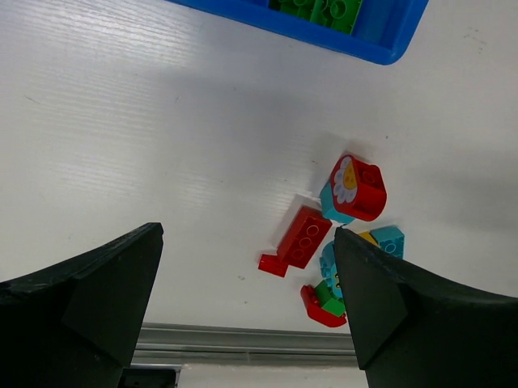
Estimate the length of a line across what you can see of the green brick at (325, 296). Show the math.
Physical size ~ 4.3 cm
Endpoints: (316, 286), (341, 314)
Size in pixels = sqrt((341 - 316)**2 + (314 - 286)**2) = 38 px
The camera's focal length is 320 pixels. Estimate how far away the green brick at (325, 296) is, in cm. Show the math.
Distance from the camera = focal length * physical size / size in pixels = 320 * 4.3 / 38 = 36.2 cm
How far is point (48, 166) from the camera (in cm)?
28.3
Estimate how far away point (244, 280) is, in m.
0.377
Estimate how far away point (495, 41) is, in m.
0.292
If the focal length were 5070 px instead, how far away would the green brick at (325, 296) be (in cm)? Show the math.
Distance from the camera = focal length * physical size / size in pixels = 5070 * 4.3 / 38 = 573.7 cm
